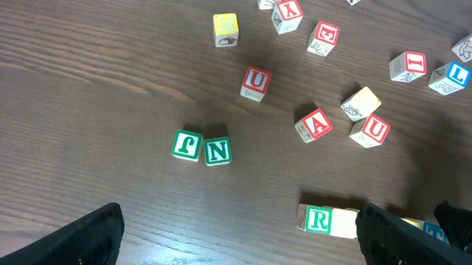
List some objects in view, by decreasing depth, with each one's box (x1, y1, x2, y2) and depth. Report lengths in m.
- plain wooden block: [428, 62, 471, 95], 0.321 m
- plain wooden block: [389, 52, 427, 82], 0.318 m
- plain wooden block: [271, 0, 303, 35], 0.317 m
- plain wooden block: [307, 21, 339, 57], 0.316 m
- yellow letter block: [213, 13, 239, 35], 0.307 m
- plain wooden block: [213, 13, 239, 47], 0.306 m
- plain wooden block: [341, 87, 381, 121], 0.303 m
- plain wooden block: [350, 114, 390, 148], 0.295 m
- plain wooden block: [240, 66, 271, 102], 0.295 m
- plain wooden block: [294, 109, 333, 143], 0.290 m
- green letter block: [204, 137, 232, 166], 0.274 m
- plain wooden block: [171, 130, 203, 161], 0.272 m
- plain wooden block: [330, 208, 358, 239], 0.269 m
- plain wooden block: [296, 204, 332, 234], 0.268 m

